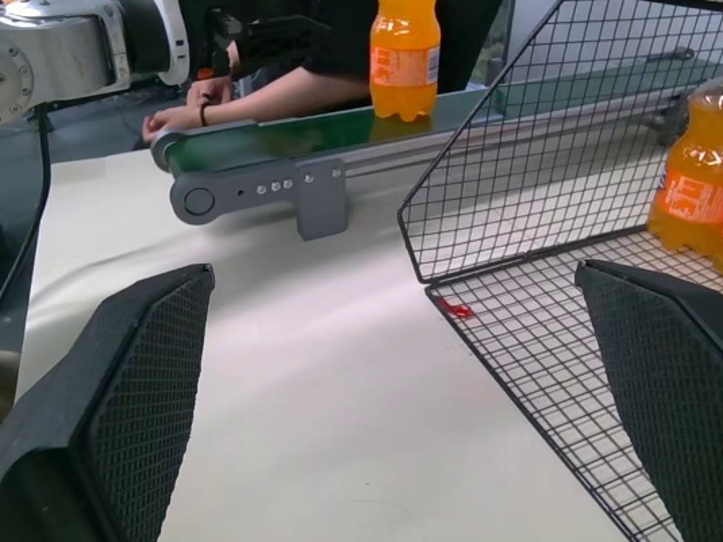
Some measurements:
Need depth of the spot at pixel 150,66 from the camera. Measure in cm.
~34.9 centimetres

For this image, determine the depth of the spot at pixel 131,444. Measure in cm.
~6.7 centimetres

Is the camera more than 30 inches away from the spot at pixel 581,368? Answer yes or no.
no

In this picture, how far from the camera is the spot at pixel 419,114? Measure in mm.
~503 millimetres

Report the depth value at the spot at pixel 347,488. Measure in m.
~0.274 metres

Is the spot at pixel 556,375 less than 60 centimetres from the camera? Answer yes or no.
yes

